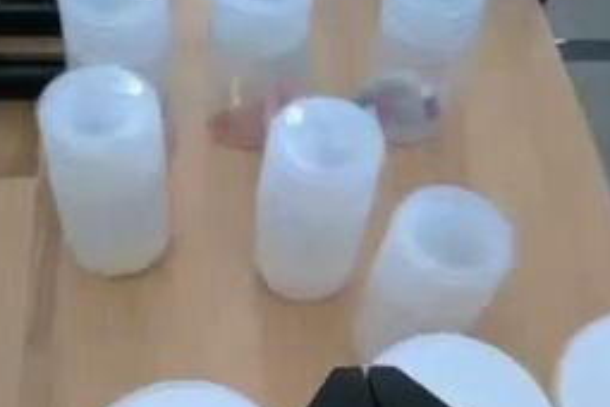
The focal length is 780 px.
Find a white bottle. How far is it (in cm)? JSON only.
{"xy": [324, 149], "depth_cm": 21.0}
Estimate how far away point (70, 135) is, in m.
0.203
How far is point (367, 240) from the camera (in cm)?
26.4
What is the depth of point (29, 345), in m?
0.389
